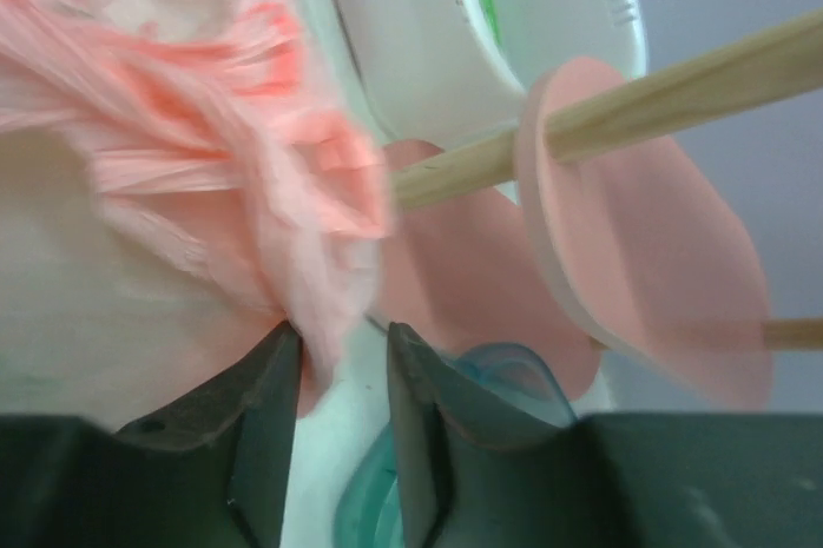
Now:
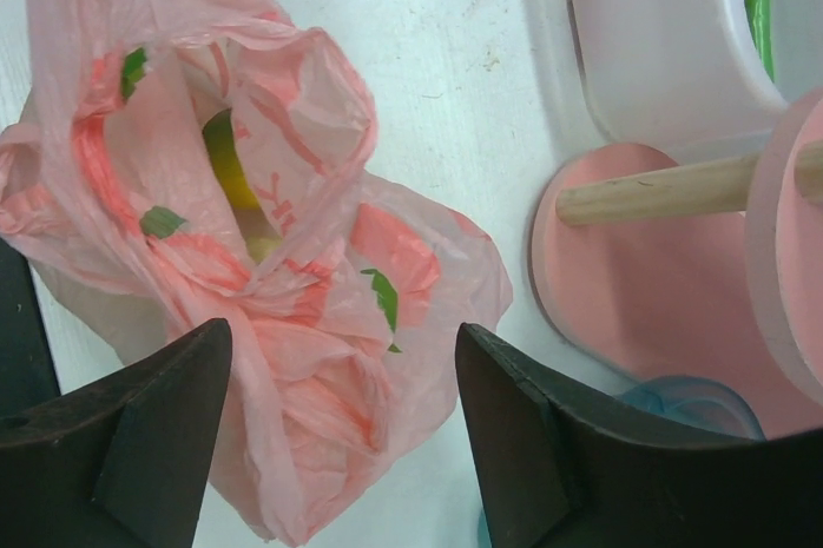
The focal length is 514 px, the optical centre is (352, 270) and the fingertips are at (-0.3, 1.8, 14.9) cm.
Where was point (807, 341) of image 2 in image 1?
[578, 282]
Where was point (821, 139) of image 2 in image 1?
[558, 109]
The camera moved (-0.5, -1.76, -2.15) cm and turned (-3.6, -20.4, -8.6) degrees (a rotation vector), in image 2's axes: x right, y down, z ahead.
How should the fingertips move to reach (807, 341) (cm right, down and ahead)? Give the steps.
Same point in image 1: (578, 282)
Lens distortion: small, but there's too little parallax to triangulate reliably
Estimated depth: about 23.8 cm
Right of the camera: about 21.4 cm
Down from the camera: about 3.3 cm
Offset = (right, down, depth) - fingertips = (21.4, 3.3, 23.8) - (-0.3, 1.8, 14.9) = (21.7, 1.5, 8.9) cm
Between the fingers? no
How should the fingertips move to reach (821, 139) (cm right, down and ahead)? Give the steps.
Same point in image 1: (558, 109)
Lens distortion: small
Without the rotation = (558, 109) rotated by (3.6, 20.4, 8.6) degrees = (862, 83)
Disparity in y = 83 - 139 = -56 px
Pixels from centre = 83 - 270 = -187 px
Depth = (focal length * move down - pixels from centre * move ahead) / disparity = (514 * (-1.76) - (-187) * (-2.15)) / (-56) = (-904.64 - 402.05) / (-56) = -1306.69 / (-56) = 23.3 cm
Right of the camera: about 21.6 cm
Down from the camera: about -6.0 cm
Offset = (right, down, depth) - fingertips = (21.6, -6.0, 23.3) - (-0.3, 1.8, 14.9) = (21.9, -7.8, 8.4) cm
Between the fingers? no
